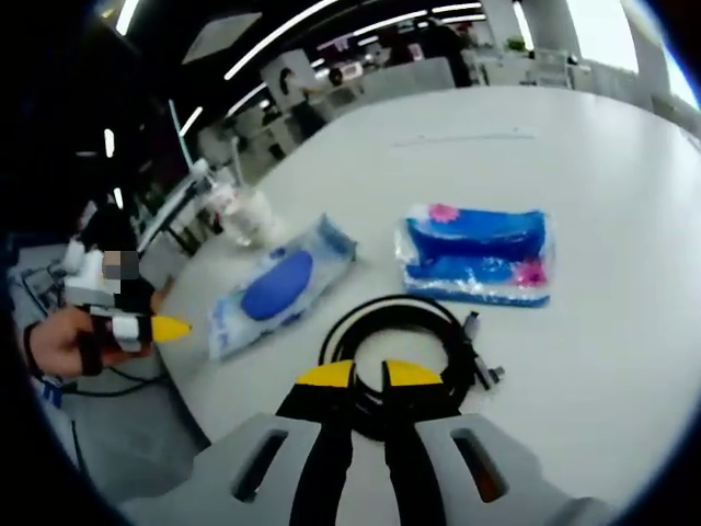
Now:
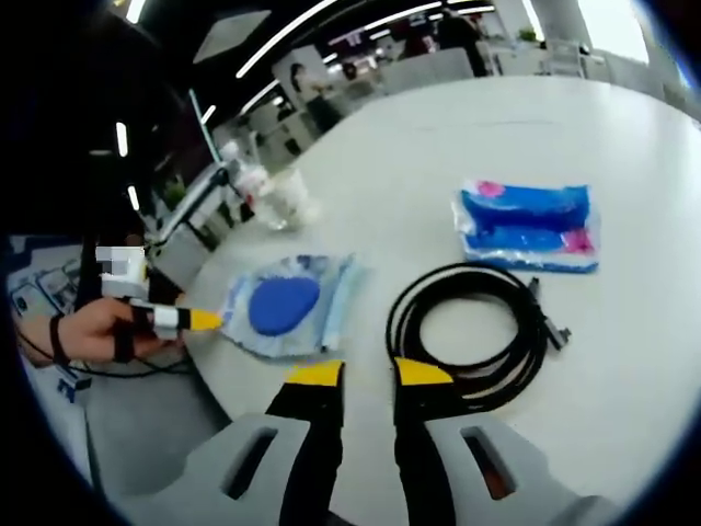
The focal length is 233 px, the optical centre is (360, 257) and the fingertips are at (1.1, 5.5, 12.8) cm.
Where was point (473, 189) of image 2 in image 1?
[424, 214]
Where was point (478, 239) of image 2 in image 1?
[420, 268]
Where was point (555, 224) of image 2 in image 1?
[506, 253]
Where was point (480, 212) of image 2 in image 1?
[424, 240]
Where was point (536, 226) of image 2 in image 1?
[484, 255]
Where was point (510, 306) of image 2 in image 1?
[442, 341]
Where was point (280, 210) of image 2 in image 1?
[245, 229]
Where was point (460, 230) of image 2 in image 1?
[402, 260]
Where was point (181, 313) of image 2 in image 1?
[141, 323]
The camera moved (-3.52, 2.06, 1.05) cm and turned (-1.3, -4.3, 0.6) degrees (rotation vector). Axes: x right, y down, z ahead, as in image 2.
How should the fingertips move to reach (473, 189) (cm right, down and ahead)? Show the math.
In image 1: (424, 214)
Lens distortion: too large to triangulate
Depth by eye ≈ 21.2 cm
Right of the camera ≈ 11.7 cm
Down from the camera ≈ -7.0 cm
Offset = (right, down, depth) - fingertips = (11.7, -7.0, 21.2) - (1.1, 5.5, 12.8) = (10.6, -12.5, 8.4) cm
Is that point where the fingertips would close? no
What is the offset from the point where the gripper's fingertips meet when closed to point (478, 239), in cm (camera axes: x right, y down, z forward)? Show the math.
In image 1: (420, 268)
Lens distortion: too large to triangulate
Depth by eye ≈ 18.3 cm
Right of the camera ≈ 10.2 cm
Down from the camera ≈ -1.6 cm
Offset = (right, down, depth) - fingertips = (10.2, -1.6, 18.3) - (1.1, 5.5, 12.8) = (9.1, -7.1, 5.5) cm
Is that point where the fingertips would close? no
